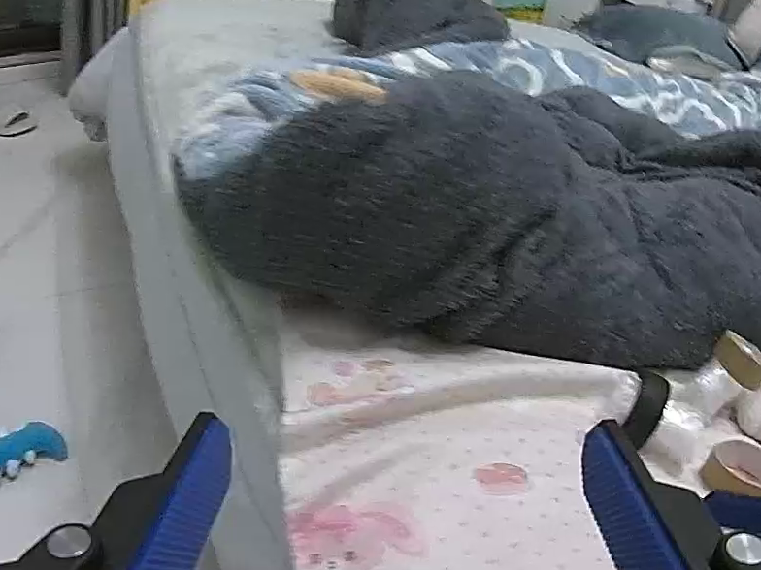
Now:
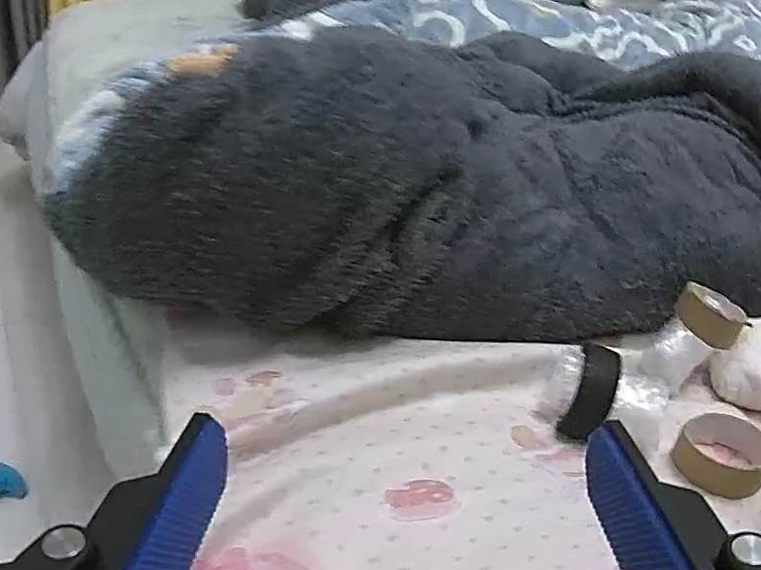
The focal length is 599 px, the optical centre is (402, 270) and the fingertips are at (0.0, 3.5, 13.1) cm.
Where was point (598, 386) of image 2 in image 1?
[649, 406]
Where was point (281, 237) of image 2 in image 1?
[416, 248]
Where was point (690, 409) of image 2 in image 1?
[718, 436]
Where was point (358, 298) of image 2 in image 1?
[465, 308]
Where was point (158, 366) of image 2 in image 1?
[274, 346]
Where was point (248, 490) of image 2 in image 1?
[357, 458]
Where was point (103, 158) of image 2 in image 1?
[264, 157]
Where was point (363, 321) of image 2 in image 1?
[464, 328]
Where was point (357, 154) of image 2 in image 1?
[484, 188]
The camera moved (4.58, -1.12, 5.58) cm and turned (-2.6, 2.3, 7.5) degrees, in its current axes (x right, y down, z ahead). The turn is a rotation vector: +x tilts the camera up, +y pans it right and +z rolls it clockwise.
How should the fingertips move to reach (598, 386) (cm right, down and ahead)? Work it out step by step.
Same point in image 1: (649, 406)
Lens distortion: too large to triangulate
Depth by eye ≈ 28.0 cm
Right of the camera ≈ 9.7 cm
Down from the camera ≈ 5.7 cm
Offset = (right, down, depth) - fingertips = (9.7, 5.7, 28.0) - (0.0, 3.5, 13.1) = (9.7, 2.2, 14.9) cm
Between the fingers? no
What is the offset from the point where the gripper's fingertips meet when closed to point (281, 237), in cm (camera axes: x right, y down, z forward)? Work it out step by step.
Same point in image 1: (416, 248)
Lens distortion: small
With the camera's turn undone = (416, 248) rotated by (2.6, -2.3, -7.5) degrees = (387, 221)
Parallax in x = 387 - 281 = 106 px
Pixels from centre = 387 - 402 = -15 px
Depth = (focal length · move right - pixels from centre · move ahead) / parallax = (599 · 4.58 - (-15) · 5.58) / 106 = (2743.42 - (-83.7)) / 106 = 2827.12 / 106 = 26.7 cm
Right of the camera = (x - centre x) · depth / focal length = (281 - 402) · 26.7 / 599 = -5.4 cm
Down from the camera = (y - centre y) · depth / focal length = (237 - 270) · 26.7 / 599 = -1.5 cm
Offset = (right, down, depth) - fingertips = (-5.4, -1.5, 26.7) - (0.0, 3.5, 13.1) = (-5.4, -5.0, 13.6) cm
Between the fingers? no
